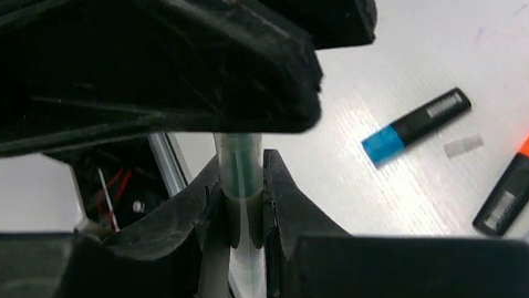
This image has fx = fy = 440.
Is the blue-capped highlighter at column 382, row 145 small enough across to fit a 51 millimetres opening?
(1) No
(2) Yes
2
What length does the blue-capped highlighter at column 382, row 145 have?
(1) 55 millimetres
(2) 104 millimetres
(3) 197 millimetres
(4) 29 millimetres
2
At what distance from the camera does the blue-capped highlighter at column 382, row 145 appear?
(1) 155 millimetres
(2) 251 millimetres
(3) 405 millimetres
3
